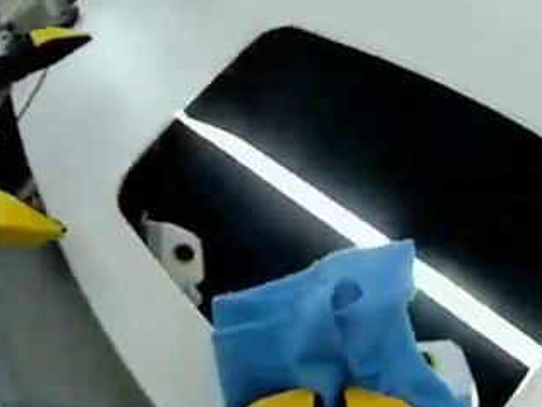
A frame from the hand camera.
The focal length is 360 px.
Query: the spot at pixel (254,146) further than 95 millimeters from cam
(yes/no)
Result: Yes.
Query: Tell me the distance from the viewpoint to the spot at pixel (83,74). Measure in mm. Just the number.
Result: 339
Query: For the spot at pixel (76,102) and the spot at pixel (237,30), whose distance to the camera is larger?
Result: spot at pixel (76,102)
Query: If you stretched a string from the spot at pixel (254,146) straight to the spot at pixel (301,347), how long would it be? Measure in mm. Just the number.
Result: 114
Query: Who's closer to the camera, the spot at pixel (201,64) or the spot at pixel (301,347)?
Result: spot at pixel (301,347)
